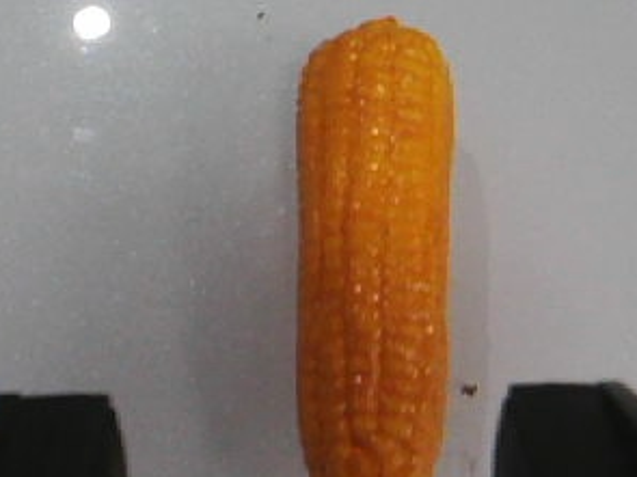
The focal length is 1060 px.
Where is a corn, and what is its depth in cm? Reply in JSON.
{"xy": [374, 108], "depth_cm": 27.7}
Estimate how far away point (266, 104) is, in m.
0.33
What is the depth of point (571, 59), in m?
0.33
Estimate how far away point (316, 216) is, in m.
0.28
